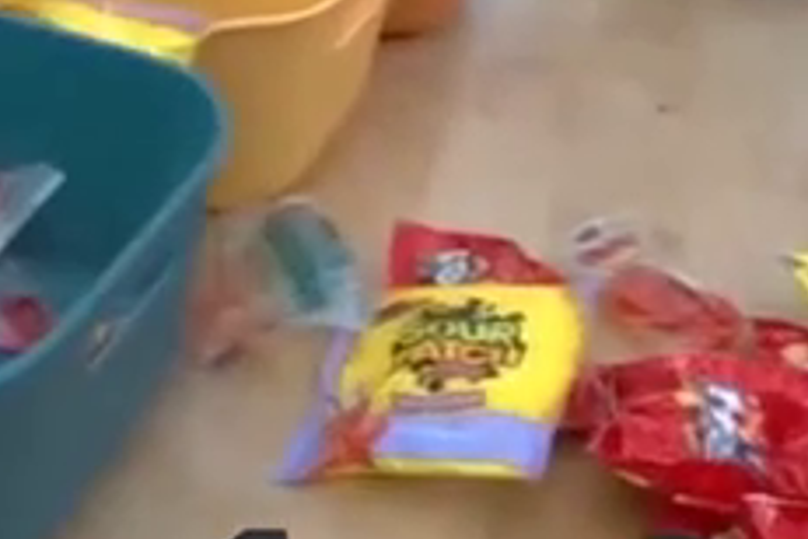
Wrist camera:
Q: narrower than 3.7 centimetres, the yellow packet seen at <449, 383>? Answer yes or no.
A: no
